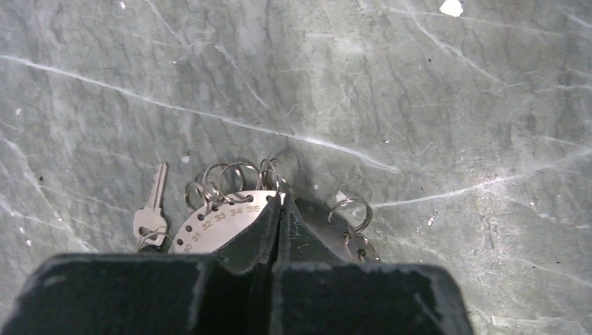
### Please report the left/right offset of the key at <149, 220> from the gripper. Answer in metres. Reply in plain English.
The left-right offset of the key at <149, 220> with respect to the end effector is 0.086 m to the left.

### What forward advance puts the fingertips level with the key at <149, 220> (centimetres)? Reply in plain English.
To be level with the key at <149, 220>, the gripper must still advance 1.3 cm.

